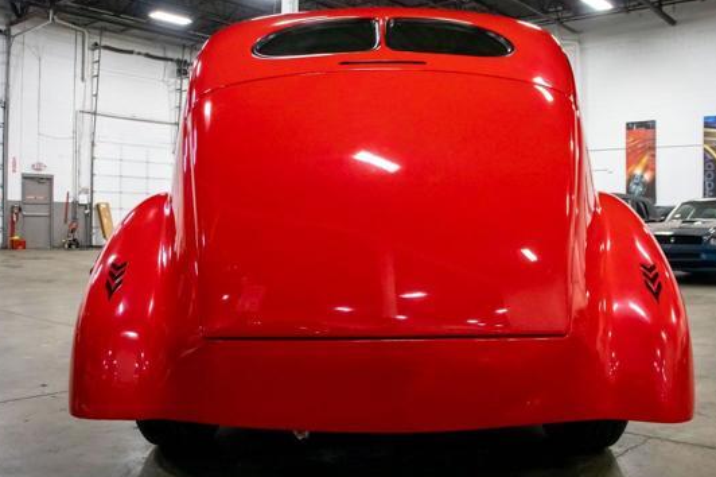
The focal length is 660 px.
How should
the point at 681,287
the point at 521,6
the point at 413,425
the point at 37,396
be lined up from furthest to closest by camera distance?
the point at 521,6 > the point at 681,287 > the point at 37,396 > the point at 413,425

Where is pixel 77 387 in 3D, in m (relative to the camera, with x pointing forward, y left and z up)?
(1.78, 0.75, -0.40)

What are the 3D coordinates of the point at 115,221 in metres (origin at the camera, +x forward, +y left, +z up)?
(19.32, 7.08, 0.49)

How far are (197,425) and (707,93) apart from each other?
18349mm

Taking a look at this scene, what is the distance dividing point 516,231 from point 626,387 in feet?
1.62

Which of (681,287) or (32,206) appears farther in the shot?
(32,206)

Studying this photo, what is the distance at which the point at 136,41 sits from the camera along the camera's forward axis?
66.5 feet

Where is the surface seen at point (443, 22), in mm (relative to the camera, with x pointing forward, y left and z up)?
(2199, -287, 724)

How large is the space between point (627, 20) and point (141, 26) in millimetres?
13861

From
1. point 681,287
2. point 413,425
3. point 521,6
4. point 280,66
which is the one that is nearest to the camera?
point 413,425

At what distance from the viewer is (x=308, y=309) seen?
64.2 inches

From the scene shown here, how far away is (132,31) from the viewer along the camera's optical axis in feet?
65.9

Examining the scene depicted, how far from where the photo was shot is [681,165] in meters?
17.5

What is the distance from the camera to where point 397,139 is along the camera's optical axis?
1807mm

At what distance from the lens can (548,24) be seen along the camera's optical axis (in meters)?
19.4

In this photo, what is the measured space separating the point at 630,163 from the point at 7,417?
59.5ft

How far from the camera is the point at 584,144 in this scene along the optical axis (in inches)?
80.4

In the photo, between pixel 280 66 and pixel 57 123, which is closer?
pixel 280 66

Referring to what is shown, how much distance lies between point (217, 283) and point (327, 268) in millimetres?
291

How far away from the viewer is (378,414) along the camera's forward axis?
1.61 m

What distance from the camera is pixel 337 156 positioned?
179 cm

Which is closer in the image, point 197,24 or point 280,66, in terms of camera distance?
point 280,66

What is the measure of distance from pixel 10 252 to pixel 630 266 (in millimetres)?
16687
